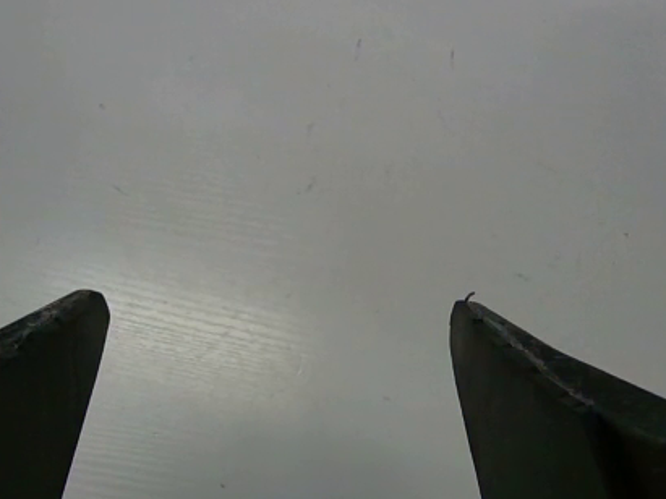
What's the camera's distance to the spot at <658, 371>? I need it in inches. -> 15.6in
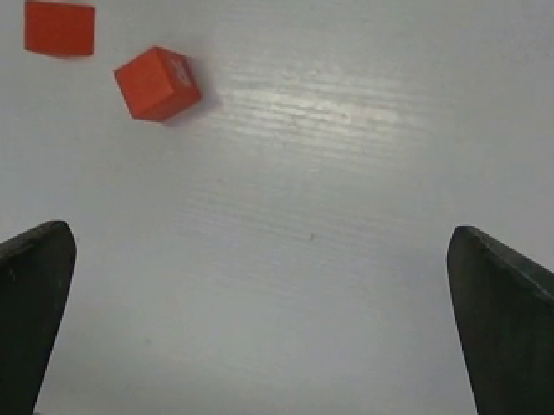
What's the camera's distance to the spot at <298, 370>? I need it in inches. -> 13.7in
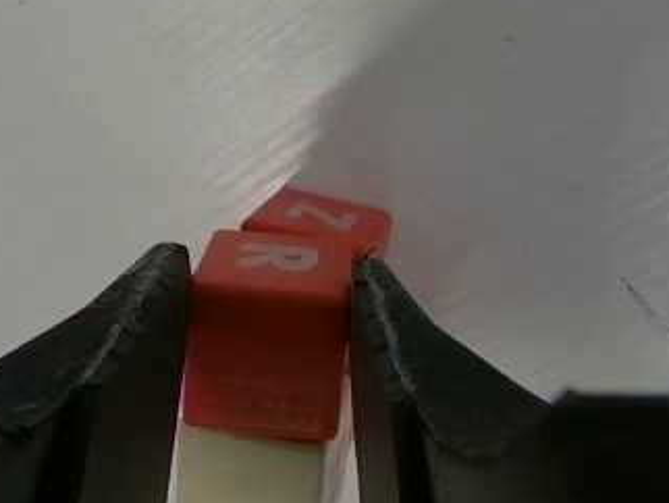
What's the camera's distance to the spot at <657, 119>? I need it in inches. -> 7.0in
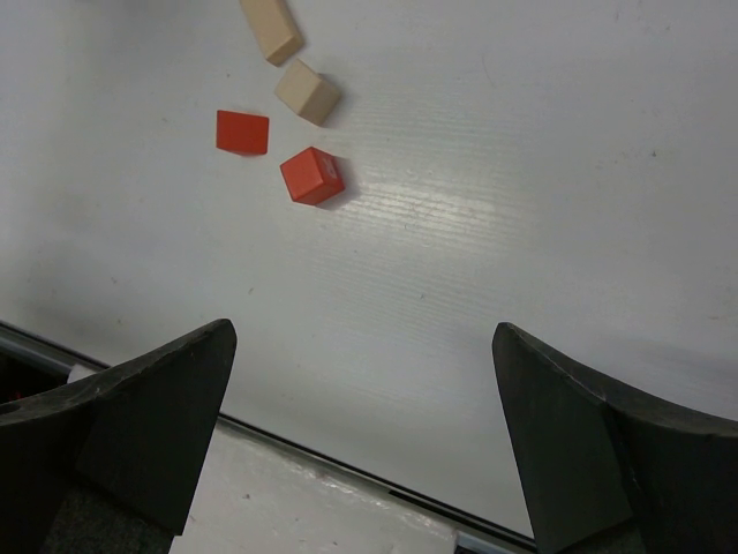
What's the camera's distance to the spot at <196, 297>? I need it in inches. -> 15.4in
